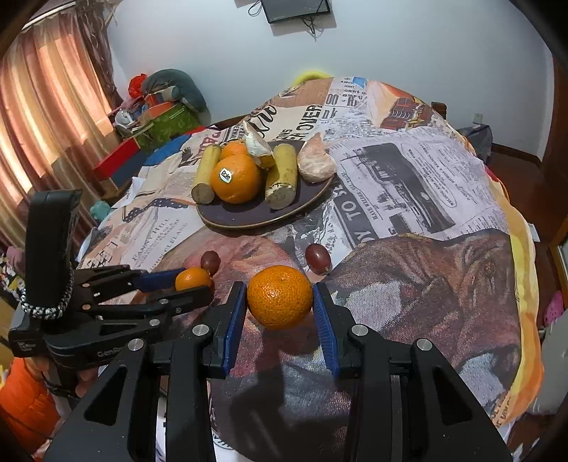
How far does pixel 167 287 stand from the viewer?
188 mm

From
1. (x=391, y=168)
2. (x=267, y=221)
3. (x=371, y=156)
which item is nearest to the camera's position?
(x=267, y=221)

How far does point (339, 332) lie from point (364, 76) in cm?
156.9

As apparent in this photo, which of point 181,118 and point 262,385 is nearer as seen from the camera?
point 262,385

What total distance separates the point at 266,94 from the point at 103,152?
4.475ft

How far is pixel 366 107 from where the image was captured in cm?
46.3

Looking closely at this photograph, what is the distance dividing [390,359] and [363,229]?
156 mm

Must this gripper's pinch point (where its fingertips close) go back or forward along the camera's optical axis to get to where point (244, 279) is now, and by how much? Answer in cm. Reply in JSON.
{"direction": "forward", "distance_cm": 6.5}

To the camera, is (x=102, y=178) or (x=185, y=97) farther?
(x=185, y=97)

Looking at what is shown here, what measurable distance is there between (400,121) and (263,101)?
4.454ft

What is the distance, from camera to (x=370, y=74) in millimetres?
1049

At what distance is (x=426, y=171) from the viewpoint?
0.244 meters

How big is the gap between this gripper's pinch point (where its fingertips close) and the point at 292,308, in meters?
0.027

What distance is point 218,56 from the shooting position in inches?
45.81

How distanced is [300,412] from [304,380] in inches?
0.91

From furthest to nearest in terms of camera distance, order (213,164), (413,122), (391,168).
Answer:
(413,122) > (213,164) > (391,168)

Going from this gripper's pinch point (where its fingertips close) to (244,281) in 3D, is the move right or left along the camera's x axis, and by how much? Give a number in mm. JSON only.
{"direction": "left", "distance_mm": 31}

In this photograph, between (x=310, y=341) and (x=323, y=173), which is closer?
(x=310, y=341)

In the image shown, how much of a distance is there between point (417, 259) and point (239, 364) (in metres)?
0.173

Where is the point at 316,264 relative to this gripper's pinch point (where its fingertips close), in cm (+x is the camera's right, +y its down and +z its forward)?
(3.1, -1.3, 5.2)

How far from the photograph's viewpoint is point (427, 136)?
30.7 centimetres

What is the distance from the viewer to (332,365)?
0.067m

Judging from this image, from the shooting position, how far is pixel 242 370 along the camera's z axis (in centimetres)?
13.5

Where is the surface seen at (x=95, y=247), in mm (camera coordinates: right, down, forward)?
(-362, 22, 325)

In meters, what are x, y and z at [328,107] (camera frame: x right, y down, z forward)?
(0.134, -0.338, 0.496)

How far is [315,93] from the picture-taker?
0.532 metres

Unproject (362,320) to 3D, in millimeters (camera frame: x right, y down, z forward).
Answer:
(62, 62, 144)
